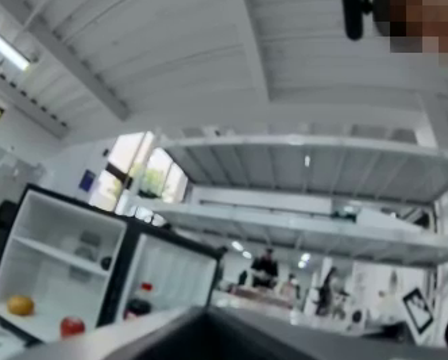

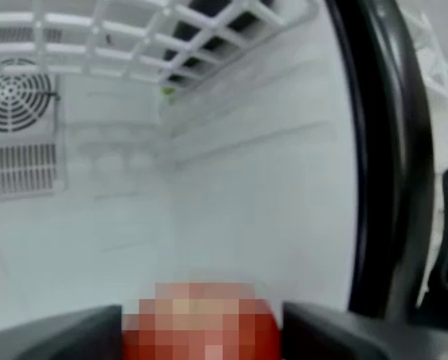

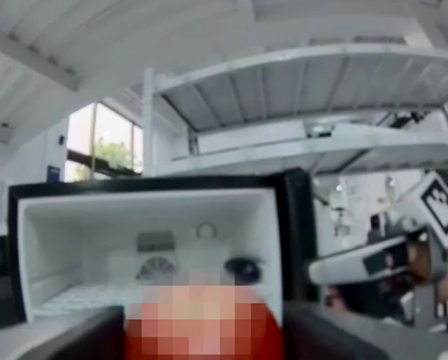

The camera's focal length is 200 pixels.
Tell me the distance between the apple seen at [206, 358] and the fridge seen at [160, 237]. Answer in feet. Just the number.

1.3

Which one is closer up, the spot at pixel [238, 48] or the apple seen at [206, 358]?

apple seen at [206, 358]

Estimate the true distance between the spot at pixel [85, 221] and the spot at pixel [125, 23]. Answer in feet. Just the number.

6.2

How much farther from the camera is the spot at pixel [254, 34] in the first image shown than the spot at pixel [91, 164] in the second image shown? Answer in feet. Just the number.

3.7

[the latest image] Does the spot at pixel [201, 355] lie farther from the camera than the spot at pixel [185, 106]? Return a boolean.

False

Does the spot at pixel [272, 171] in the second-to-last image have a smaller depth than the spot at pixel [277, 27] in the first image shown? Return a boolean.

True

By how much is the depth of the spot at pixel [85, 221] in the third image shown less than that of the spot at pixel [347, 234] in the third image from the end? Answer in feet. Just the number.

1.2

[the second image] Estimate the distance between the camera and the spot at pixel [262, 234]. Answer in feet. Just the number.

0.5

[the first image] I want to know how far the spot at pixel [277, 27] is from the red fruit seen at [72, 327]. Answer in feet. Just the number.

6.7

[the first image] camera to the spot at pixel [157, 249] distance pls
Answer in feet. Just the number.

1.8

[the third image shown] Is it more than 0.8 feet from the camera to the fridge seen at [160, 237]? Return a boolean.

True

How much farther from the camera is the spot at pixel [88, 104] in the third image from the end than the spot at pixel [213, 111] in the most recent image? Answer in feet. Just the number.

4.6

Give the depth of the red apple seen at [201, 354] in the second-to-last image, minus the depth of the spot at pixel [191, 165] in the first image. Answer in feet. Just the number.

-4.8

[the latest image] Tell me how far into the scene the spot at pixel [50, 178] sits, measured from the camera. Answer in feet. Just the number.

9.9

